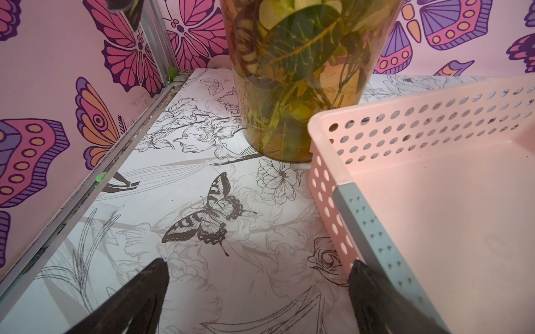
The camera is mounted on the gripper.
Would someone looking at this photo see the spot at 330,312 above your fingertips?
no
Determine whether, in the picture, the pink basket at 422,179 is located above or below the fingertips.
above
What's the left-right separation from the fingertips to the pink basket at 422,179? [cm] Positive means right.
+17.7
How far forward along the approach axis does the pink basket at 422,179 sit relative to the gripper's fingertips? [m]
0.111
